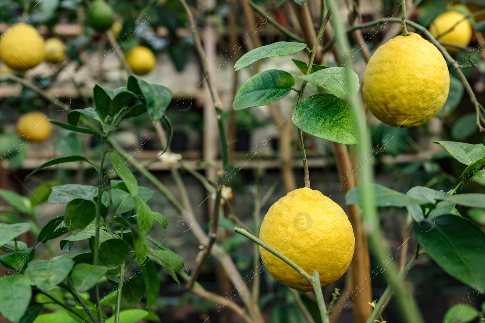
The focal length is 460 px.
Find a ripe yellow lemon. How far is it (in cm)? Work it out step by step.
Pixel: (307, 238)
Opposite edges: (291, 191), (322, 286)
Apparent span = √((322 − 291)² + (286 − 191)²) = 100 px
Physical span ≈ 9.0 cm
Distance from the camera = focal length × physical span ÷ apparent span = 460 × 9.0 ÷ 100 = 41.4 cm
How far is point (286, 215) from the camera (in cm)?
42.5
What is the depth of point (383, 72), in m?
0.45
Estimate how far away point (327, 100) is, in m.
0.41
